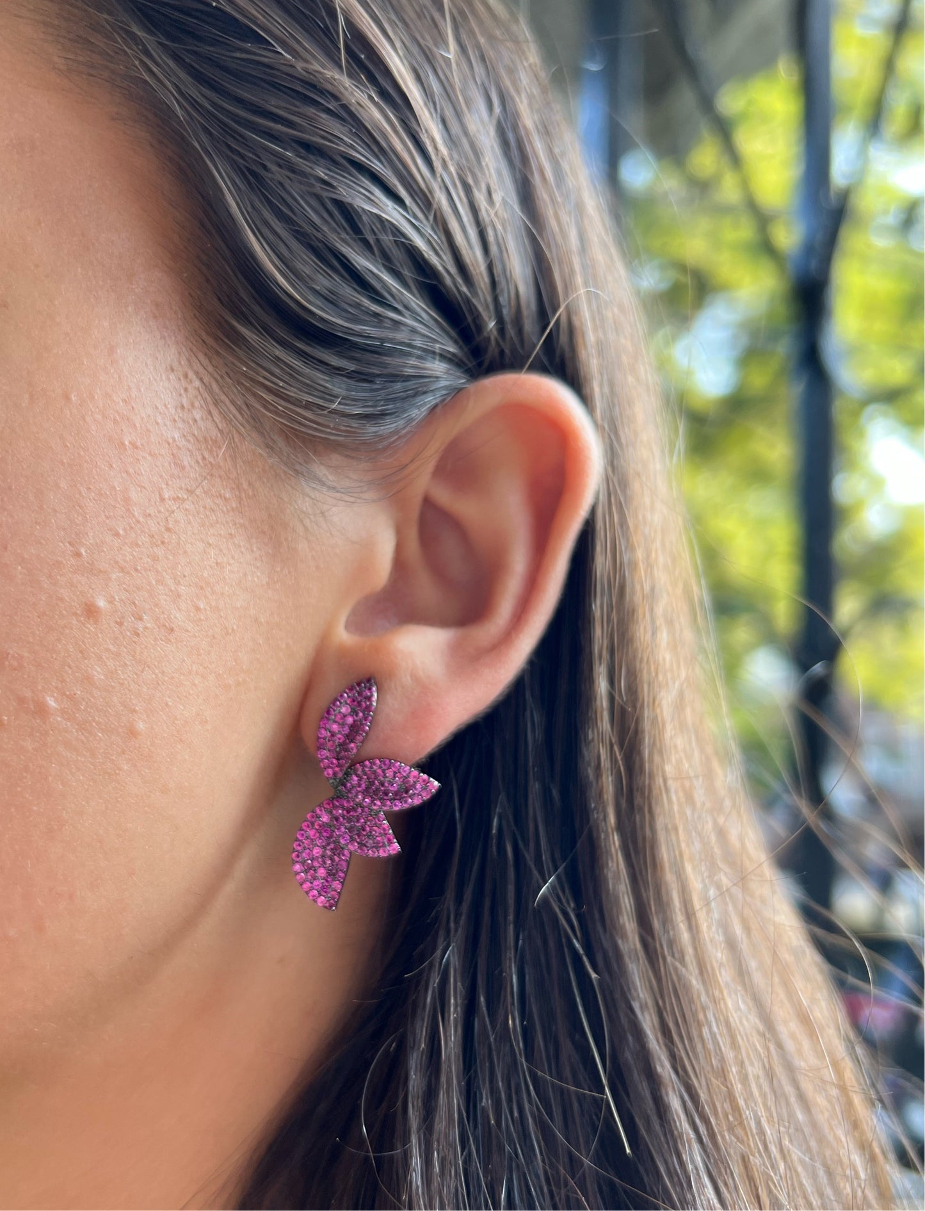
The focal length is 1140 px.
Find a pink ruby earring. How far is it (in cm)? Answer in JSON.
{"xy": [353, 798], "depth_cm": 17.3}
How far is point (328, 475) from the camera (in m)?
0.18
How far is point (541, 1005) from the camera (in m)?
0.19
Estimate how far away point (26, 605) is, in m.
0.16
